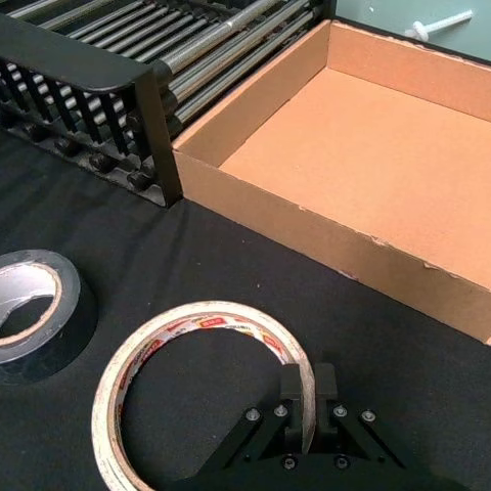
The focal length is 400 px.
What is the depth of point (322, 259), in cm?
22.4
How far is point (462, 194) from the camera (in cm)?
26.6
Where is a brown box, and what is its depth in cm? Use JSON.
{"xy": [396, 161], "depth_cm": 28.5}
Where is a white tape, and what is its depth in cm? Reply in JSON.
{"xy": [198, 316], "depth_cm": 19.7}
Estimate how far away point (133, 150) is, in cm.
25.3
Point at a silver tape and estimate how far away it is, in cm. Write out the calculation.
Location: (20, 276)
Opposite edges: (29, 251), (29, 382)
Apparent size = 382 - 251 = 131 px
Actual size ≈ 6.1 cm
Depth = focal length * actual size / apparent size = 400 * 6.1 / 131 = 18.6 cm
